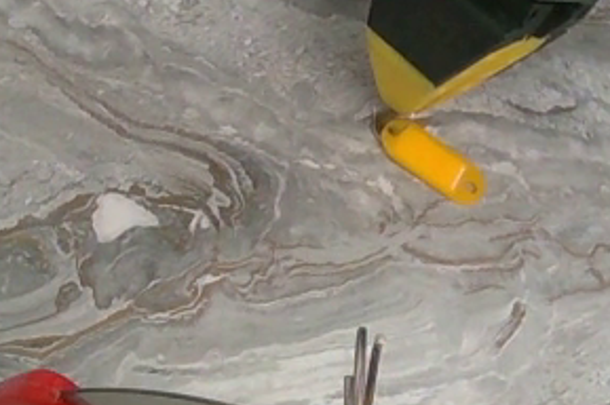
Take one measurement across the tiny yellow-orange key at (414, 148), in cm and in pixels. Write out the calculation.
Actual size ≈ 5.3 cm
Endpoints: (378, 121), (482, 197)
Apparent size = √((482 − 378)² + (197 − 121)²) = 129 px
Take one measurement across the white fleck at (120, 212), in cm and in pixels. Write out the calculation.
Actual size ≈ 1.9 cm
Endpoints: (90, 223), (144, 205)
Apparent size = √((144 − 90)² + (223 − 205)²) = 57 px
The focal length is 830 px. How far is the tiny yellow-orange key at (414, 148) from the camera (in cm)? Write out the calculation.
Distance from the camera = focal length × actual size / apparent size = 830 × 5.3 / 129 = 34.1 cm
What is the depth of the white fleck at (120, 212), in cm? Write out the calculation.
Distance from the camera = focal length × actual size / apparent size = 830 × 1.9 / 57 = 27.7 cm
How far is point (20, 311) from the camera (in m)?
0.252
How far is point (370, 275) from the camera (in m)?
0.303
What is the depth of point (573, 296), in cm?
33.0
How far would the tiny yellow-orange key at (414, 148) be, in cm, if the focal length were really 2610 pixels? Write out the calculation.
Distance from the camera = focal length × actual size / apparent size = 2610 × 5.3 / 129 = 107.2 cm
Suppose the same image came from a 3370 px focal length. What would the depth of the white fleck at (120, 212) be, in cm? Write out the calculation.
Distance from the camera = focal length × actual size / apparent size = 3370 × 1.9 / 57 = 112.3 cm
